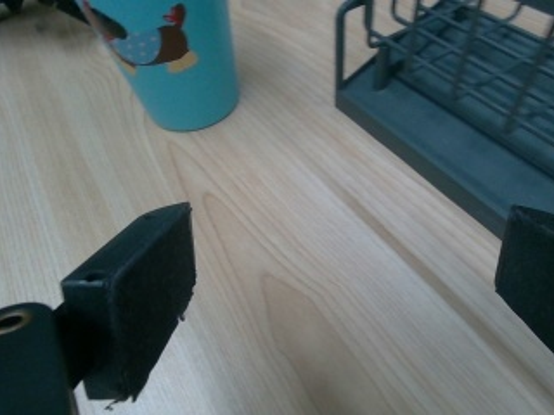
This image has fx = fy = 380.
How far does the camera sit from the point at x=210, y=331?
15.8 centimetres.
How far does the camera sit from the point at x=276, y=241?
18.0 centimetres.
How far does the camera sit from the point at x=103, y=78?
28.3 centimetres.
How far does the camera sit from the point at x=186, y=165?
21.8 centimetres.
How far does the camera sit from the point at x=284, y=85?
25.3 centimetres.
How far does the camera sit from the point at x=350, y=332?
14.9 centimetres.
